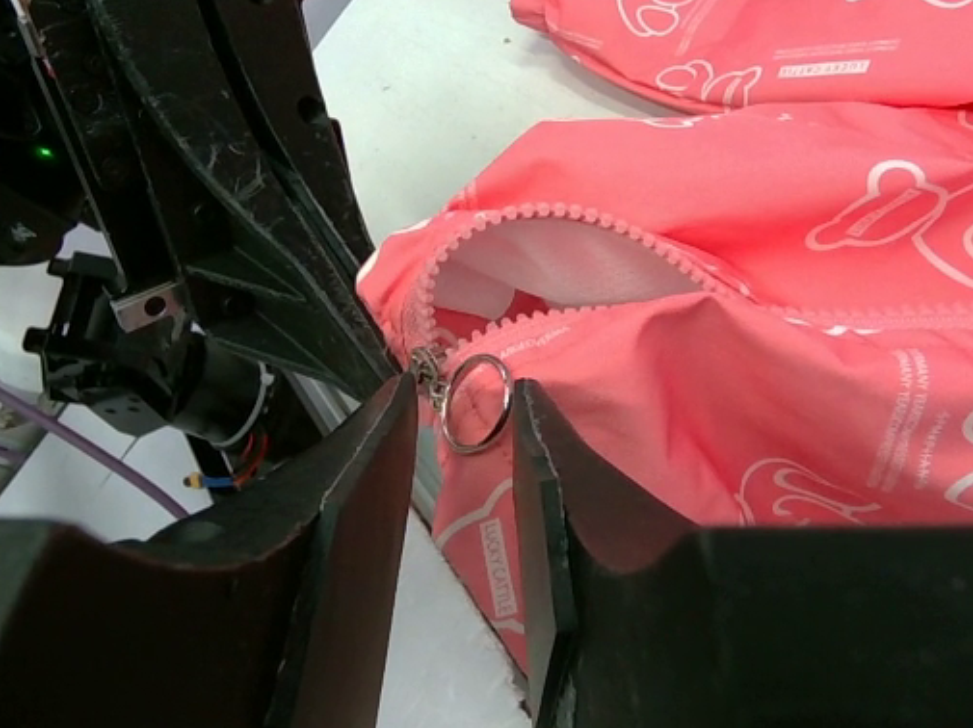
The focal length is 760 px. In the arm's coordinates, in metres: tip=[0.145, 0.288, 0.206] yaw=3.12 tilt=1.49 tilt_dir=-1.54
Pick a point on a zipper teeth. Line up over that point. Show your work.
Zipper teeth: at (428, 330)
Where the gripper would land: (499, 418)
Gap right in the image ≈ -0.010 m
Gap up in the image ≈ 0.020 m
Image right, in the arm's axes = (cos(yaw), sin(yaw)) = (cos(3.12), sin(3.12)) = (-1.000, 0.022)
Image up, in the arm's axes = (-sin(yaw), cos(yaw)) = (-0.022, -1.000)
Move = gap right × image right + gap up × image up = -0.010 × (-1.000, 0.022) + 0.020 × (-0.022, -1.000) = (0.010, -0.020) m
New position = tip + move = (0.145, 0.288) + (0.010, -0.020) = (0.155, 0.268) m
Length of the move = √(0.010² + (-0.020)²) = 0.022 m
Lined up before moving (within 0.02 m)? 0.022 ≥ 0.02, so no
